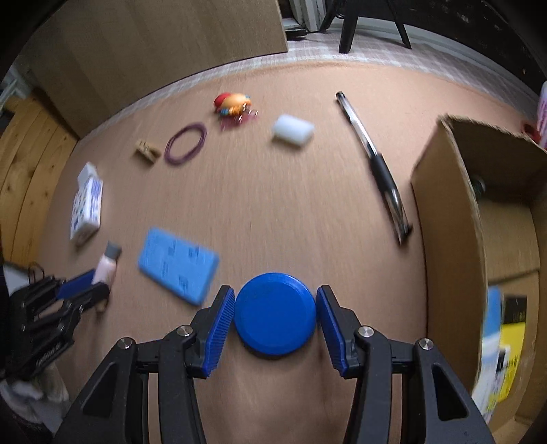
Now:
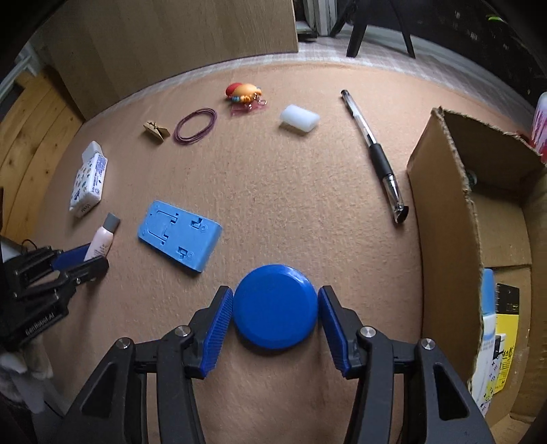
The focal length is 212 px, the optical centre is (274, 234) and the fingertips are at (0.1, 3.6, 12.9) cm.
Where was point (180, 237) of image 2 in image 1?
[179, 266]
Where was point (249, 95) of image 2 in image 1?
[238, 106]
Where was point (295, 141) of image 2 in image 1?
[290, 155]
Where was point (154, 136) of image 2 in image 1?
[145, 157]
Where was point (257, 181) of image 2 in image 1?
[252, 203]
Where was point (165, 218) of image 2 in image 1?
[163, 246]
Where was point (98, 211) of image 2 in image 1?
[98, 238]
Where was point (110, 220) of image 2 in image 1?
[111, 249]
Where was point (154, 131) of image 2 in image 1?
[145, 152]
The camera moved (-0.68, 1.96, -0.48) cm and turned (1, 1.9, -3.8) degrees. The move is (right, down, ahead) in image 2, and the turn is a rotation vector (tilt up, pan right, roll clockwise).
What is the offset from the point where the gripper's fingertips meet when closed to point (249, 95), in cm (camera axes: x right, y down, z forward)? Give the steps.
Match in image 1: (238, 106)
Lens distortion: too large to triangulate
Estimated depth ≈ 18.1 cm
Right of the camera ≈ -2.6 cm
Down from the camera ≈ -14.2 cm
From the fingertips = (right, down, depth) − fingertips = (-2.6, -14.2, 18.1) − (0.1, 3.6, 12.9) = (-2.7, -17.8, 5.2) cm
If I closed now, would that point be between the fingertips? no
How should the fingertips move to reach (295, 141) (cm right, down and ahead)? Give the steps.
Match in image 1: (290, 155)
Lens distortion: too large to triangulate
Estimated depth ≈ 16.6 cm
Right of the camera ≈ 1.8 cm
Down from the camera ≈ -7.9 cm
From the fingertips = (right, down, depth) − fingertips = (1.8, -7.9, 16.6) − (0.1, 3.6, 12.9) = (1.7, -11.5, 3.7) cm
If I closed now, would that point be between the fingertips? no
